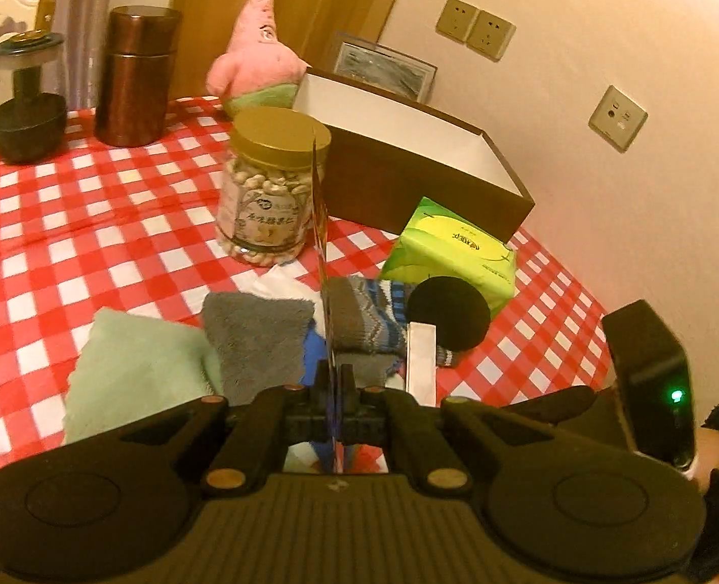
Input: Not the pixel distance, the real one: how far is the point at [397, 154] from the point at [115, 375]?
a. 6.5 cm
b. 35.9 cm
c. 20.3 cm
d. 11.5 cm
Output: b. 35.9 cm
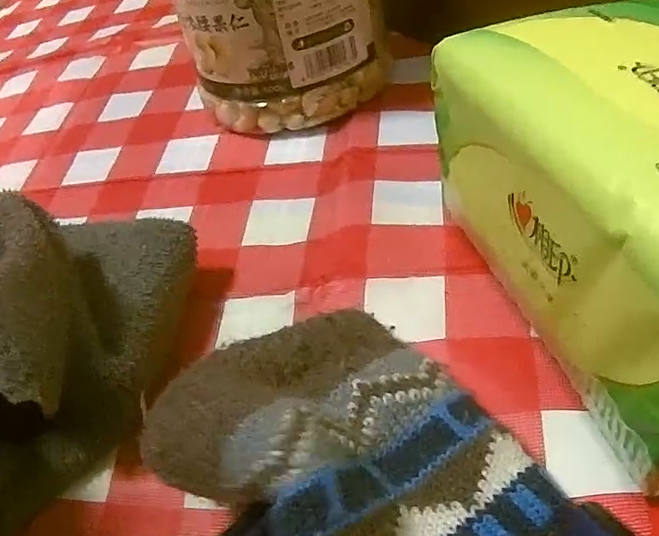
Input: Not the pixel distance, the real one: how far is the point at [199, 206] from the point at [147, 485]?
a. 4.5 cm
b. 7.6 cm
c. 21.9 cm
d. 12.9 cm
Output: d. 12.9 cm
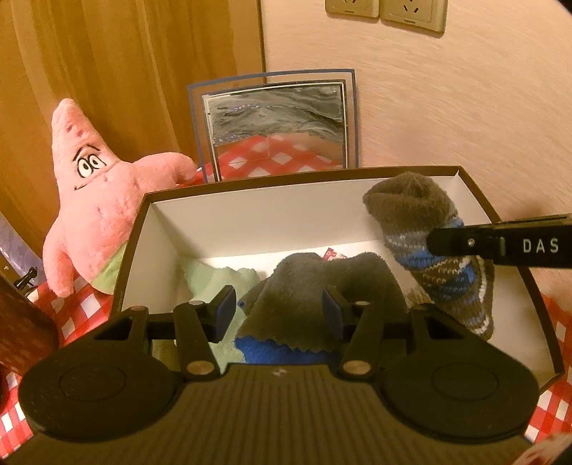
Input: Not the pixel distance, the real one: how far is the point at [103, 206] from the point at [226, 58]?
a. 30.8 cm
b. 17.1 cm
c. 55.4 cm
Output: a. 30.8 cm
